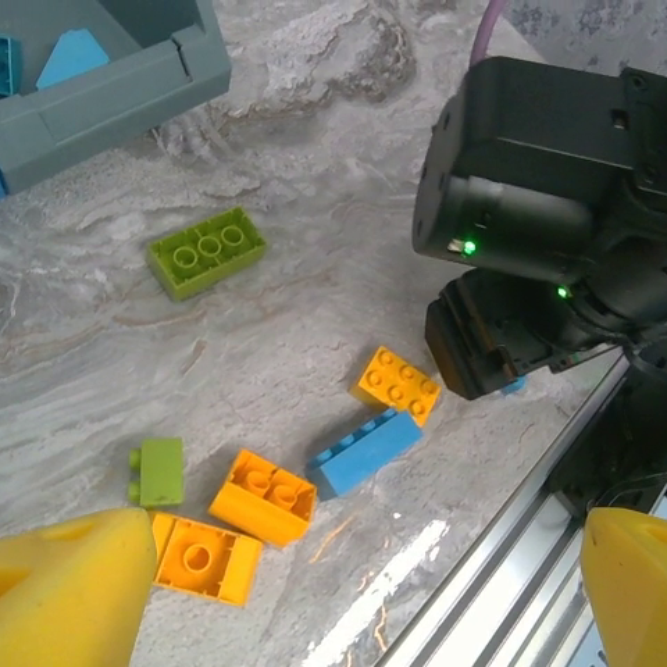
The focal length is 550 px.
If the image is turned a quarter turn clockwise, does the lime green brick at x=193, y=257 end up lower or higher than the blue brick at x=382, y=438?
Higher

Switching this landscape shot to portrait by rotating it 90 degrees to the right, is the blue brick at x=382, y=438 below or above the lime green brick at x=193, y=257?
Below

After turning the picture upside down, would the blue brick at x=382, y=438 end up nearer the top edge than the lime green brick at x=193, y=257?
Yes

